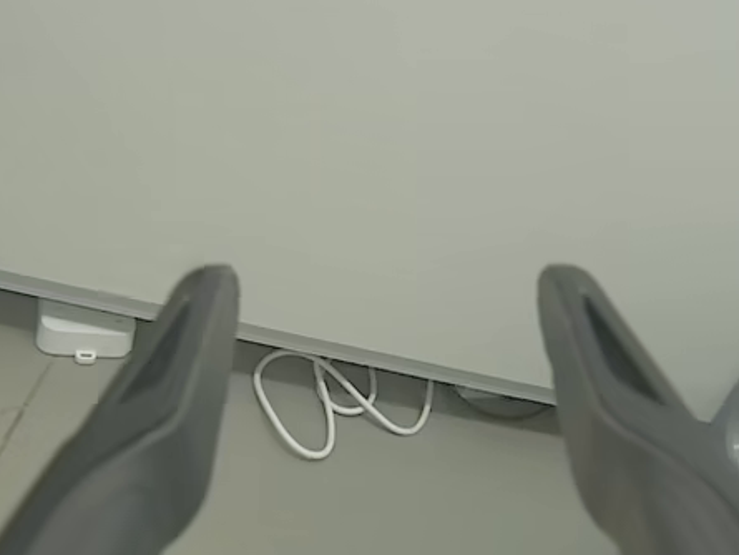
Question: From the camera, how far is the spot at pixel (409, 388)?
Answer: 95.5 centimeters

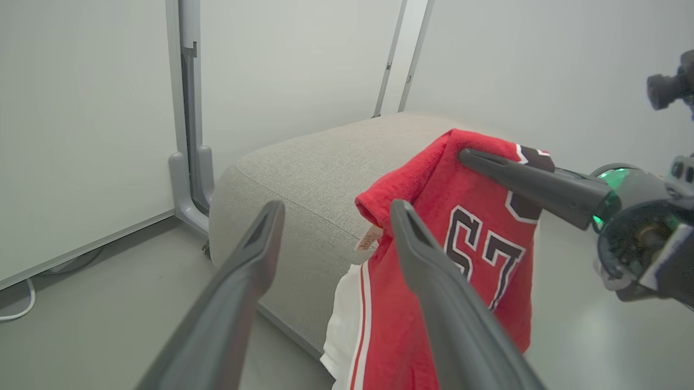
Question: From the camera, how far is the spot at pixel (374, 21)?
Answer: 120.4 centimeters

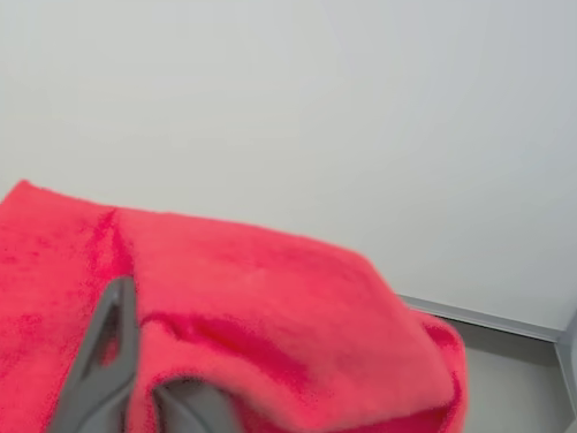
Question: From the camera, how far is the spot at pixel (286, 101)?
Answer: 68.1 centimeters

